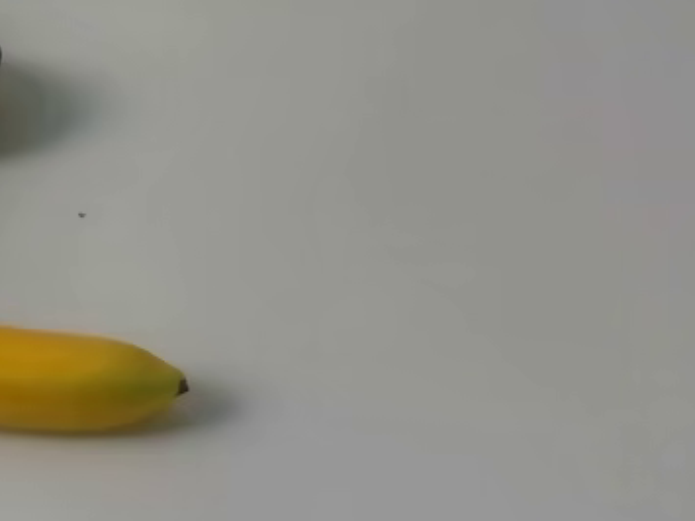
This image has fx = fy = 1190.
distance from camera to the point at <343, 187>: 53.4 cm.
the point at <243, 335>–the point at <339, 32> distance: 20.1 cm.
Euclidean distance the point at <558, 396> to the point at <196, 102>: 23.5 cm.
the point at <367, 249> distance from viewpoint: 50.8 cm.
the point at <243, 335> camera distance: 47.8 cm.
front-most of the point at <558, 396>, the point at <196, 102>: The point at <558, 396>.
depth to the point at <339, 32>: 61.1 cm.
